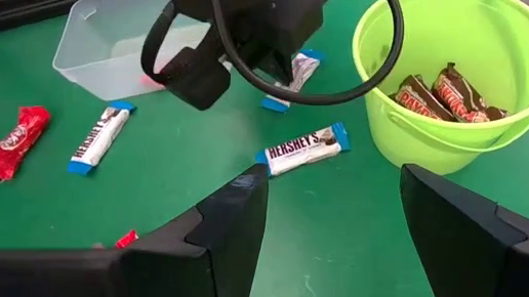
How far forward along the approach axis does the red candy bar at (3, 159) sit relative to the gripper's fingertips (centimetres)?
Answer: Roughly 22.0 centimetres
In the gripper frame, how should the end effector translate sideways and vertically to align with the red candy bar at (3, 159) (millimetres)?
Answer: Left by 340 millimetres, down by 101 millimetres
